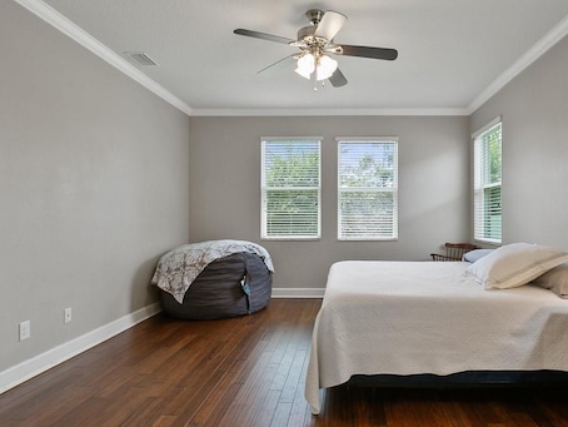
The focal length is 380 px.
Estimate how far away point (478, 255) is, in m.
3.902
